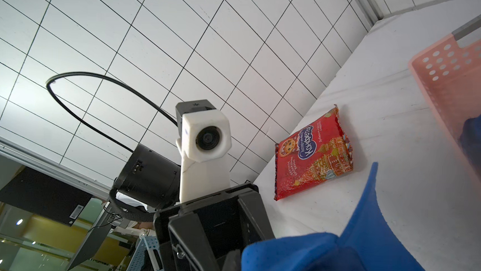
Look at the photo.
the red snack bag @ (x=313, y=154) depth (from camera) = 51.2cm
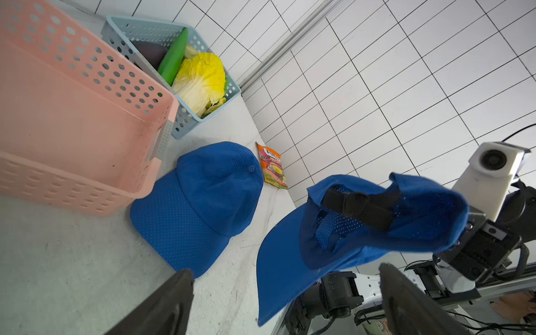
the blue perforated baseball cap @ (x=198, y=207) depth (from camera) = 32.7cm
